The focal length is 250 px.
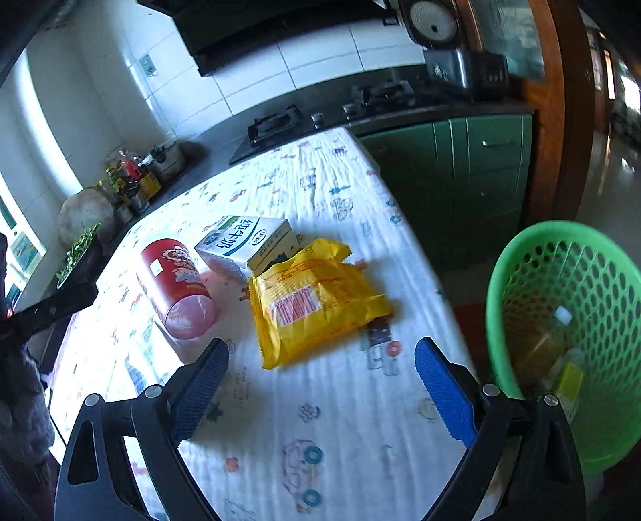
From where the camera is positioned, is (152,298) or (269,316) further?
(152,298)

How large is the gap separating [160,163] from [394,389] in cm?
118.2

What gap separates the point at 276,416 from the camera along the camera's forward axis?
153 mm

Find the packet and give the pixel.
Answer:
(317, 305)

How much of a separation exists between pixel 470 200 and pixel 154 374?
39.05 inches

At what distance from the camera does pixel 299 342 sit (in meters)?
0.172

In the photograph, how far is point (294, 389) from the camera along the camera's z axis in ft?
0.537

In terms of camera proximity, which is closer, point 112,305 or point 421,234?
point 112,305

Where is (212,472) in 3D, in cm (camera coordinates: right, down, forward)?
(-8.1, 15.3, 12.9)

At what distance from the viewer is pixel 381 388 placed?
0.476 feet

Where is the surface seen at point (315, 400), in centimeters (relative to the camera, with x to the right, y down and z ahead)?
(-0.3, 8.8, 15.4)

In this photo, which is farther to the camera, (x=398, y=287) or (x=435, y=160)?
(x=435, y=160)

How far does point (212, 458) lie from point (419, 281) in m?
0.219

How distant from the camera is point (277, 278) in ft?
0.618

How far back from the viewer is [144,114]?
2.729 feet

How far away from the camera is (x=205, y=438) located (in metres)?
0.151

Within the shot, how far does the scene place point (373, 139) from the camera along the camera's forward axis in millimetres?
614

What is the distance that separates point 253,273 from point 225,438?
0.145m
